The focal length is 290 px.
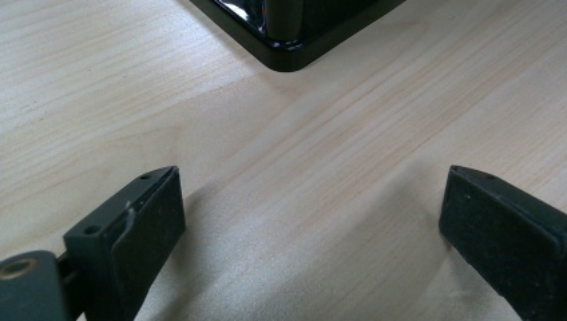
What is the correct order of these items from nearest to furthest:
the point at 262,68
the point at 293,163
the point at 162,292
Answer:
the point at 162,292, the point at 293,163, the point at 262,68

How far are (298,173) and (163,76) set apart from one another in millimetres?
76

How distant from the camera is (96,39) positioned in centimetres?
14.0

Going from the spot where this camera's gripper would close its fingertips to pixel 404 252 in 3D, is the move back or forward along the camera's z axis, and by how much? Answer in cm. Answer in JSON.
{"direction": "back", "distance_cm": 1.7}

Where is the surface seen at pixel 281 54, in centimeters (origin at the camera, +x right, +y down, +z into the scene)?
(-0.1, -4.5, 12.3)

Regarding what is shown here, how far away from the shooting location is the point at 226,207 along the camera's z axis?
0.103m

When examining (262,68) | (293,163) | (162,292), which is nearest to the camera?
(162,292)

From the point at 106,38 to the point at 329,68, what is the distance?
10.9 cm

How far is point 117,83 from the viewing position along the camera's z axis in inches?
5.02

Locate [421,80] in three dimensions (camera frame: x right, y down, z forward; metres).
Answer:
(0.062, -0.036, 0.129)

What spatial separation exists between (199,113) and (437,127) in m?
0.098

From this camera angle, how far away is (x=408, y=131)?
0.117m

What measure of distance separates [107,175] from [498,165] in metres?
0.148

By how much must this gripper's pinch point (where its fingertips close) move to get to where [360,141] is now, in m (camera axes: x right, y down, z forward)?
(0.021, -0.015, 0.002)

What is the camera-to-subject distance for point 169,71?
131 mm

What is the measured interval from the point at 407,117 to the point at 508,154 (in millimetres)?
41

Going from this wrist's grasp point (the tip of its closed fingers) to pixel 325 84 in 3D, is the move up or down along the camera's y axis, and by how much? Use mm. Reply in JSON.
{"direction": "up", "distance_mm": 41}

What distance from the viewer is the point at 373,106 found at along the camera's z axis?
12.3 cm

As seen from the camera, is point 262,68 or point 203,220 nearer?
point 203,220

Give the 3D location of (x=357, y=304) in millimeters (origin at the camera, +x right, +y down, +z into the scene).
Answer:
(23, 44, 89)

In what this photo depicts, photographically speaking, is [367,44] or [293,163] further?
[367,44]

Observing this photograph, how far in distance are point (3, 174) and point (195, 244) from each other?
0.259 ft

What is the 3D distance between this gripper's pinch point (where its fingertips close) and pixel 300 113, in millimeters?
28

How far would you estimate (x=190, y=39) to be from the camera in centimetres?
14.0

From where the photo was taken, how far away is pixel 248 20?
0.419 feet

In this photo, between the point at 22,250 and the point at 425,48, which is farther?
the point at 425,48

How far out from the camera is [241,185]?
10.6 cm
